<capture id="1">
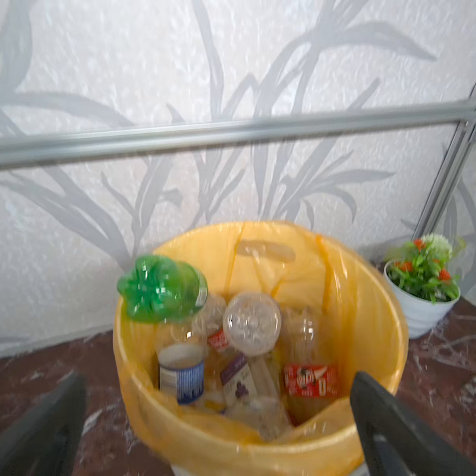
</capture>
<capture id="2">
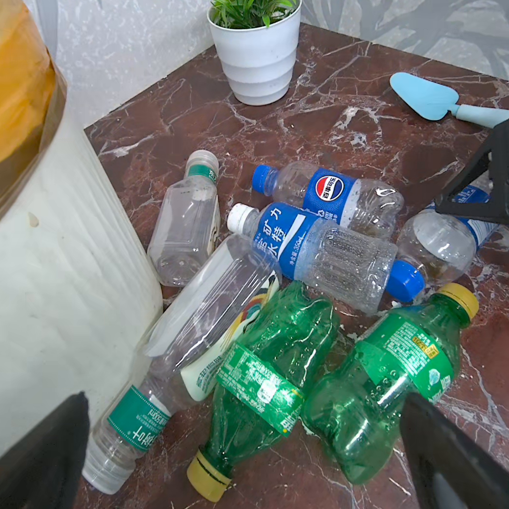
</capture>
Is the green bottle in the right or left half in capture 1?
Left

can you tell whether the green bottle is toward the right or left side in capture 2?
Right

